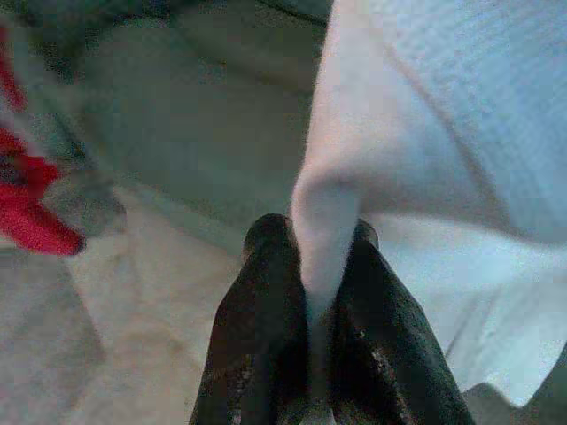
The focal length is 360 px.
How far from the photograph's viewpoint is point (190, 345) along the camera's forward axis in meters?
0.711

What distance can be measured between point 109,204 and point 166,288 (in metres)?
0.280

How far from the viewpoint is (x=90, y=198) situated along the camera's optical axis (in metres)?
0.896

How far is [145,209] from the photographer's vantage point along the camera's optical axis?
2.906 ft

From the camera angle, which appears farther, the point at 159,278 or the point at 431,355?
the point at 159,278

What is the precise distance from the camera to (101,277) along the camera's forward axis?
0.788 metres

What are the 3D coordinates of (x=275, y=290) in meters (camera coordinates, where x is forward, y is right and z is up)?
(0.058, -0.002, -0.013)

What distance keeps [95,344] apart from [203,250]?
28.7 cm

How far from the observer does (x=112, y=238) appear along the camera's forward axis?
2.745 ft

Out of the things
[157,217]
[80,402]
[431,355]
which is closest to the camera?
[431,355]

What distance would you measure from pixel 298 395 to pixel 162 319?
0.752m

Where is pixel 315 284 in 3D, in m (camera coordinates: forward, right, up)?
(0.062, 0.005, -0.013)

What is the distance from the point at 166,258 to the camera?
0.820 meters

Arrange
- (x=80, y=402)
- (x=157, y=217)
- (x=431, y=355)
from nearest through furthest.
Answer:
(x=431, y=355), (x=80, y=402), (x=157, y=217)

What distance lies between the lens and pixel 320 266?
0.201 feet

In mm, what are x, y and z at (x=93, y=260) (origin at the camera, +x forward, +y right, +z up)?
(809, -434, -113)

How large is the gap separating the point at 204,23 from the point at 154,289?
0.569 metres

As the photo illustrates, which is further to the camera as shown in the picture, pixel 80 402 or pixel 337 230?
pixel 80 402

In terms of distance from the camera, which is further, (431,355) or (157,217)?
(157,217)

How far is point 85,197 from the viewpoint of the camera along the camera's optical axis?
0.899 metres

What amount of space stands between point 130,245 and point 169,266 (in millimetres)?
110

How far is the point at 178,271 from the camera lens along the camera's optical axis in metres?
0.805

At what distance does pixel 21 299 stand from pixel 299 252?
923 mm
